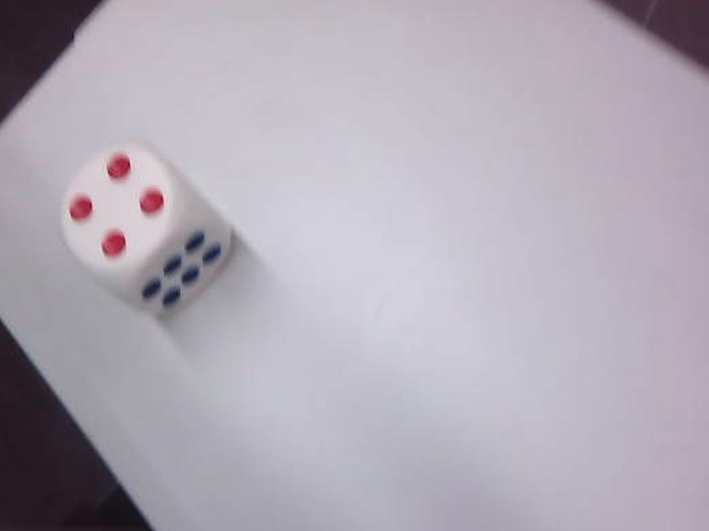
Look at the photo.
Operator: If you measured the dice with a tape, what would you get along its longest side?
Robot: 11.1 centimetres
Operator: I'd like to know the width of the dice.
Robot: 7.7 centimetres
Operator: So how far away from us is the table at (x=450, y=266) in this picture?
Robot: 40.1 centimetres
